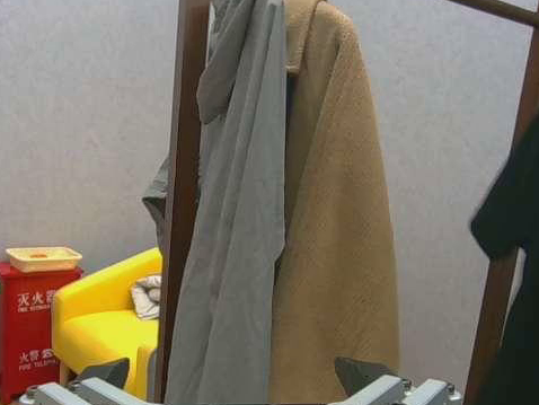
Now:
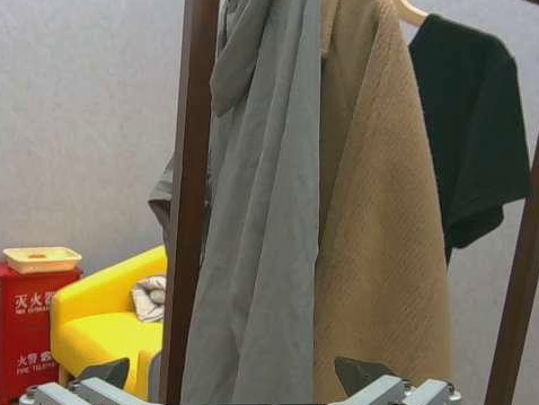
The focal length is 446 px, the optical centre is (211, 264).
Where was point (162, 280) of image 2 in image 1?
[159, 278]
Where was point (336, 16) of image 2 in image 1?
[312, 35]
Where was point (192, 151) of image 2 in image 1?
[186, 155]
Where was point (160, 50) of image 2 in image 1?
[159, 55]
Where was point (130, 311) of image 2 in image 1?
[129, 310]
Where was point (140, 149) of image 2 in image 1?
[139, 151]
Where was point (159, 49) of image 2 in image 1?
[158, 54]
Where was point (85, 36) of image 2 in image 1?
[85, 42]
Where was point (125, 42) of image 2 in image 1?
[125, 47]
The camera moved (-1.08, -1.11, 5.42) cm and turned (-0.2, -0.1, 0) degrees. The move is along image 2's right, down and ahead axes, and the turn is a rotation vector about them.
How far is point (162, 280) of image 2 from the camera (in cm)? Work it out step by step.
In image 1: (159, 278)
Lens distortion: small
Corrected for the turn = (159, 278) rotated by (0.2, 0.1, 0) degrees = (160, 276)
Parallax in y = 276 − 280 = -4 px, too small to triangulate
Depth ≈ 189.5 cm
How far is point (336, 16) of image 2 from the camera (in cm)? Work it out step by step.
In image 1: (312, 35)
Lens distortion: small
Corrected for the turn = (312, 35) rotated by (0.2, 0.1, 0) degrees = (313, 33)
Parallax in x = 313 − 336 = -23 px
Pixels from centre = 313 − 211 = 102 px
Depth = (focal length × move right − pixels from centre × move ahead) / parallax = (446 × (-1.08) − 102 × 5.42) / (-23) = (-481.68 − 552.84) / (-23) = -1034.52 / (-23) = 45.0 cm
